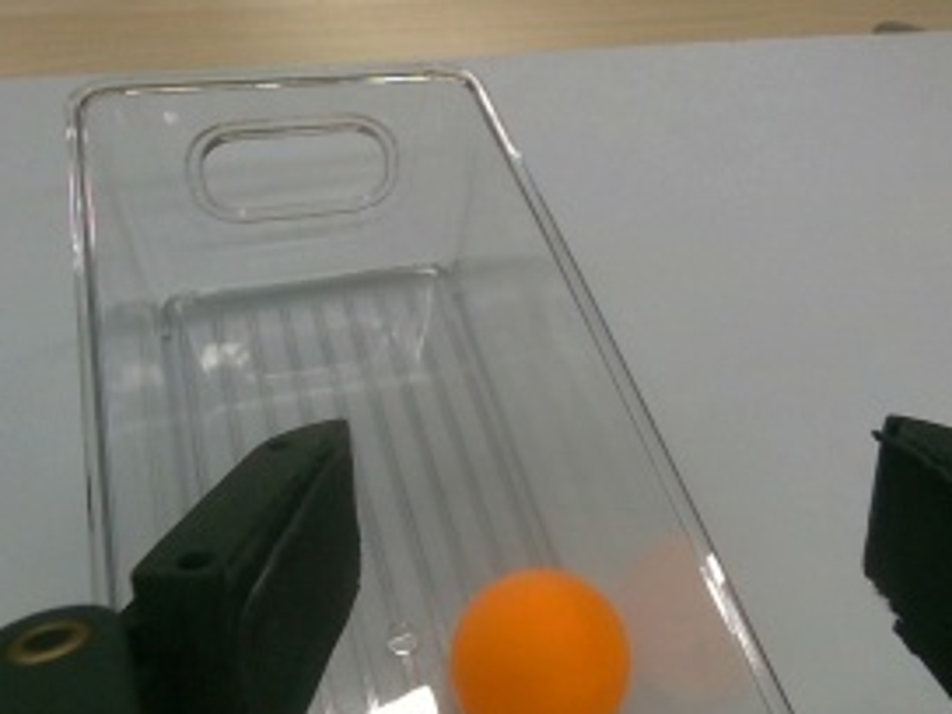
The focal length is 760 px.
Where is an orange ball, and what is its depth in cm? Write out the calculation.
Position in the image: (540, 656)
Opposite edges: (453, 663), (628, 663)
Size in the image = 628 - 453 = 175 px
Actual size ≈ 3.7 cm
Depth = focal length × actual size / size in the image = 760 × 3.7 / 175 = 16.1 cm
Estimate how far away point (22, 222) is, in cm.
23.9
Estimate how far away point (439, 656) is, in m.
0.191
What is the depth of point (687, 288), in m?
0.277
